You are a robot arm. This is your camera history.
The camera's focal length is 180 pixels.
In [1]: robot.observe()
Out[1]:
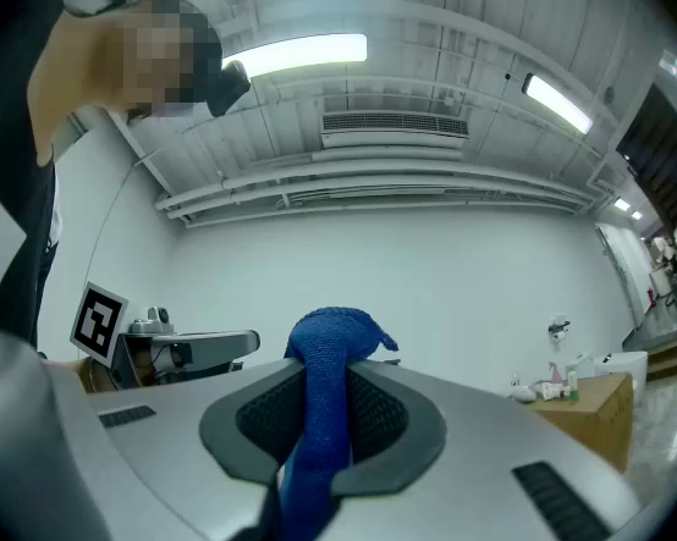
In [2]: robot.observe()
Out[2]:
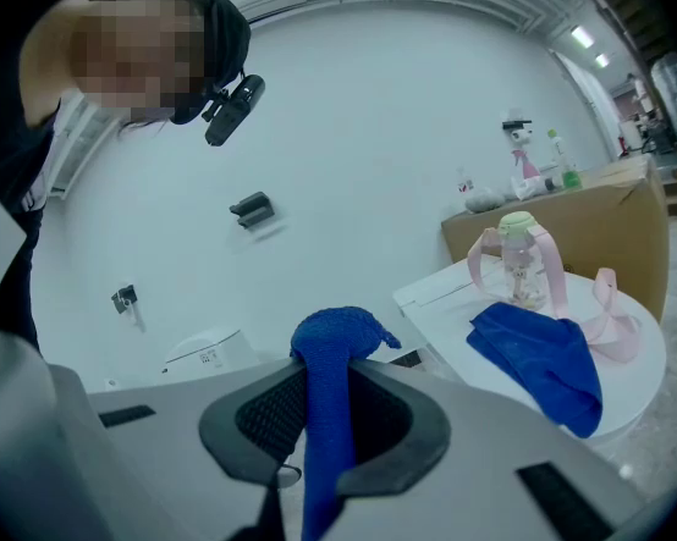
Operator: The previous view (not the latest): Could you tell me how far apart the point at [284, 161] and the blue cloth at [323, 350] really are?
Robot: The 3D distance between the point at [284, 161] and the blue cloth at [323, 350] comes to 1.90 m.
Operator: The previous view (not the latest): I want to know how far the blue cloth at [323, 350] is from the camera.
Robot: The camera is separated from the blue cloth at [323, 350] by 0.09 m.
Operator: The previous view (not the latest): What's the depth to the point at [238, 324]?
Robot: Measured from the camera, the point at [238, 324] is 1.37 m away.
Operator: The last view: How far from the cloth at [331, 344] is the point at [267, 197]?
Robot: distance from the point at [267, 197] to the cloth at [331, 344] is roughly 0.85 m
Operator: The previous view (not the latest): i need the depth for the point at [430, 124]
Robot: The camera is separated from the point at [430, 124] by 1.19 m.
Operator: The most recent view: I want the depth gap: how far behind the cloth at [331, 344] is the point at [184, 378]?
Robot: The point at [184, 378] sits deeper in the scene than the cloth at [331, 344], by 0.47 m.
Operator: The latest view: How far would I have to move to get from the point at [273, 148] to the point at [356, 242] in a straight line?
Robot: The distance from the point at [273, 148] to the point at [356, 242] is 0.63 m.
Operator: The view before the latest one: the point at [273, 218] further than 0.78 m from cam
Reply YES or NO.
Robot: YES.
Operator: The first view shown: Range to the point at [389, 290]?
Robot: From where the picture was taken, the point at [389, 290] is about 1.45 m away.
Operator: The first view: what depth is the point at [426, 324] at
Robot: The depth of the point at [426, 324] is 1.30 m.
